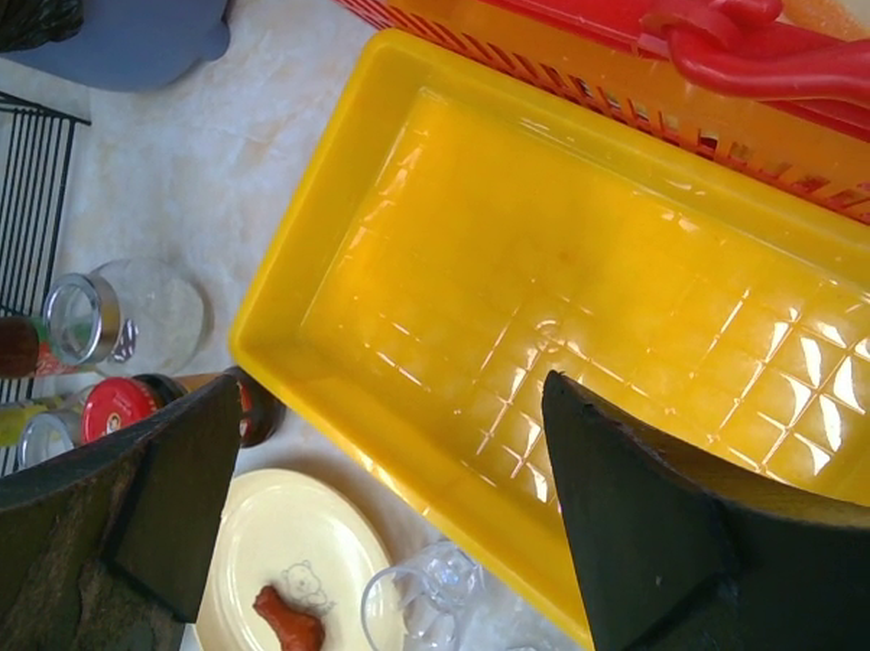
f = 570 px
Q: How far is it, along the gripper's heading, from the fingertips to the bottle at (126,318)? [centimeters]
A: 18.3
Q: How much more must the gripper move forward for its fingers to be level with the yellow tray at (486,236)? [centimeters]
A: 20.6
Q: State the lateral offset of the yellow tray with respect to the gripper tips. [centimeters] Positive means right.
A: +5.8
Q: Find the left/right offset of the bottle at (126,318) relative to the tips of the gripper. [centimeters] Count right as positive.
A: -20.4
